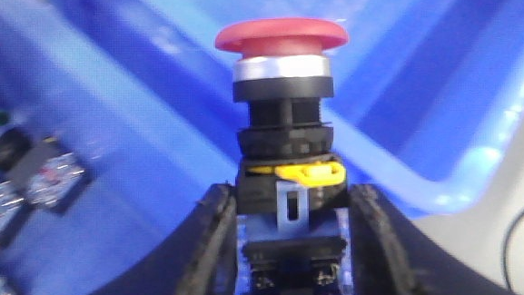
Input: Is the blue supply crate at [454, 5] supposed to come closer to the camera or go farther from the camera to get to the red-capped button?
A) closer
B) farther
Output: A)
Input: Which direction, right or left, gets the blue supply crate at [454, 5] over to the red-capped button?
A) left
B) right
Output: A)
